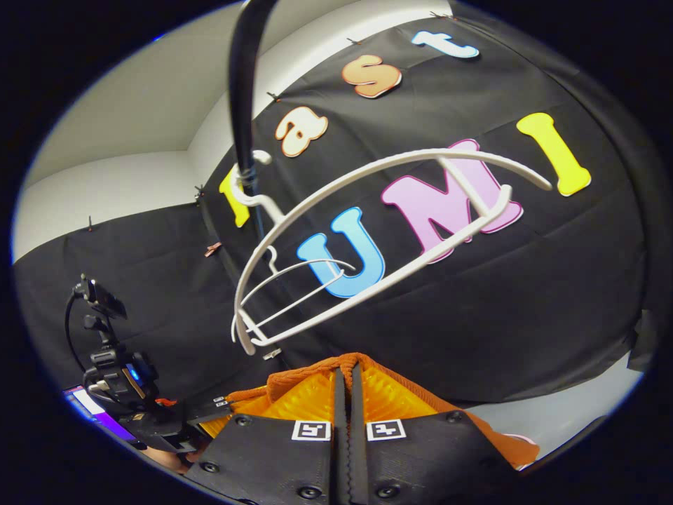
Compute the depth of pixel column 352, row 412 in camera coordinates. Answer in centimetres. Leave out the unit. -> 7.6
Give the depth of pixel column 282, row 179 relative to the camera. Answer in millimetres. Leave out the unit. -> 842
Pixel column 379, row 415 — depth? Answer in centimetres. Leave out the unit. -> 7.1
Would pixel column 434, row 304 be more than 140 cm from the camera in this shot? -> No
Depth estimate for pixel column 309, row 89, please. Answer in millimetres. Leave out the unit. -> 692
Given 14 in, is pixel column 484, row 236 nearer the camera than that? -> No
